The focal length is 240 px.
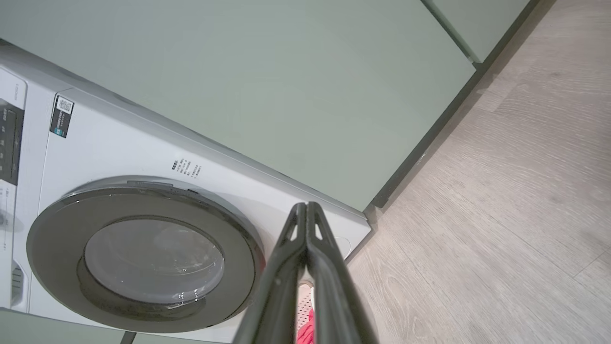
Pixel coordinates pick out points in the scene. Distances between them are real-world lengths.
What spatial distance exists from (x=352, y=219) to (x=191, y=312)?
1.725ft

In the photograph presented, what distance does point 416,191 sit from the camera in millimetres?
638

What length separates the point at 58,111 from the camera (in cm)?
36.7

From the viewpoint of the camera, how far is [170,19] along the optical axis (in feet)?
1.159

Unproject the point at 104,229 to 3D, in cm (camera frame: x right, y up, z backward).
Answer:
(-42.8, -7.9, -47.9)

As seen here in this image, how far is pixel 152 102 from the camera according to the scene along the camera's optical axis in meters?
0.405

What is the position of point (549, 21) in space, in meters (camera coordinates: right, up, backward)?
(0.563, 0.397, -0.499)

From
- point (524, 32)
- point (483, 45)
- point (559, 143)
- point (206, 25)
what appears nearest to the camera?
point (206, 25)

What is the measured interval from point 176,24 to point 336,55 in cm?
27.5

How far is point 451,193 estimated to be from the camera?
55.2cm

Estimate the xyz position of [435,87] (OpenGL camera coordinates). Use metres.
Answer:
(0.287, 0.234, -0.517)

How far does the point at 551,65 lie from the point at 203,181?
77.4 centimetres

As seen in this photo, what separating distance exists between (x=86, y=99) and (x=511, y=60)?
0.906 metres

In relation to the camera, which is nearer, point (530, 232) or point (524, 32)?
point (530, 232)

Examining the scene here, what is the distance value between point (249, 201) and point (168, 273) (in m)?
0.343

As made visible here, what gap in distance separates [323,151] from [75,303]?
698 mm

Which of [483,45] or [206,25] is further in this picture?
[483,45]

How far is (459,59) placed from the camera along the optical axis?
1.636 ft

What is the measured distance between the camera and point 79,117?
0.377 meters

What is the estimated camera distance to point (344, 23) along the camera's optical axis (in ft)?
1.364

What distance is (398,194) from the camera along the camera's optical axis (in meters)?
0.691

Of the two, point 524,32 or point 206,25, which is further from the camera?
point 524,32

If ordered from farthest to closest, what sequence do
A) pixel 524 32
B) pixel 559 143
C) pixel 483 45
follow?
pixel 524 32 > pixel 483 45 > pixel 559 143
